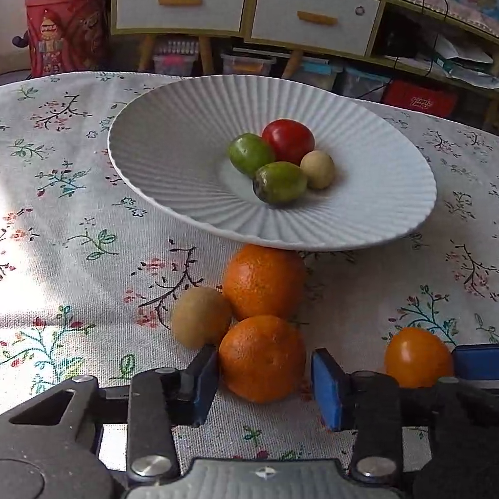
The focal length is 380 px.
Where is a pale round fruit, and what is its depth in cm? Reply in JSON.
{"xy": [317, 168], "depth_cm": 24.3}
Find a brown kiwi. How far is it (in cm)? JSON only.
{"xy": [201, 316], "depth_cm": 15.8}
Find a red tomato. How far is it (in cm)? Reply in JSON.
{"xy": [288, 140], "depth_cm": 25.0}
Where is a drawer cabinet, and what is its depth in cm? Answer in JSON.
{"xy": [246, 4], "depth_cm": 87.2}
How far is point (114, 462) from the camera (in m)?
0.126
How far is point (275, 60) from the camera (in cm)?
105.9
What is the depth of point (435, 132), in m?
0.404
